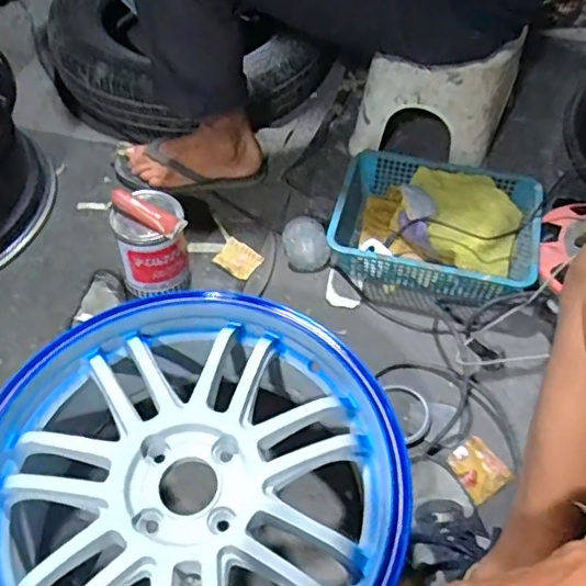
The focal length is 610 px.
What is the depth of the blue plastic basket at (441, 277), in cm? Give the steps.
Edges: (332, 211), (540, 245)
Real size ≈ 33.2 cm
Size in the image = √((540 − 332)² + (245 − 211)²) = 211 px
Distance = focal length × real size / size in the image = 610 × 33.2 / 211 = 96.0 cm
